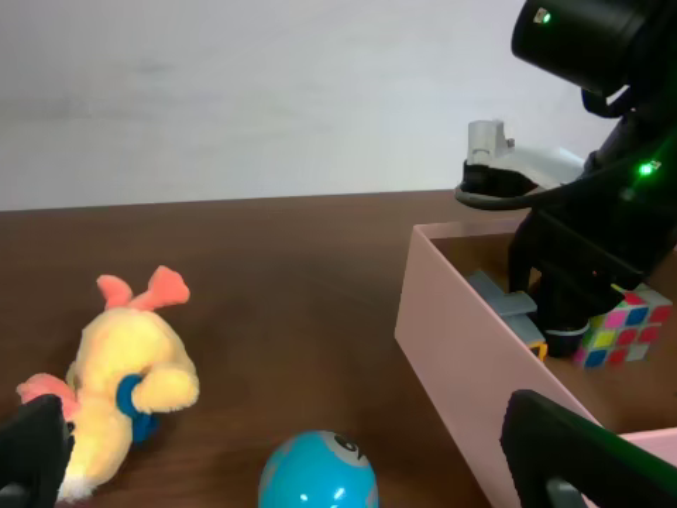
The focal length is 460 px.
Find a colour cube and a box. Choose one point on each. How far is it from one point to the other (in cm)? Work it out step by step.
Colour cube: at (622, 332), depth: about 33.9 cm
Box: at (663, 400), depth: about 32.6 cm
Gap in the image plane: about 5.1 cm
Depth gap = 33.9 - 32.6 = 1.3 cm
Distance = sqrt(gap in the image plane^2 + depth gap^2) = sqrt(5.1^2 + 1.3^2) = 5.3 cm
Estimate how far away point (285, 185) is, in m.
0.627
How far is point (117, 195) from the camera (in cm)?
59.8
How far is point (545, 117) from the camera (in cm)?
63.8
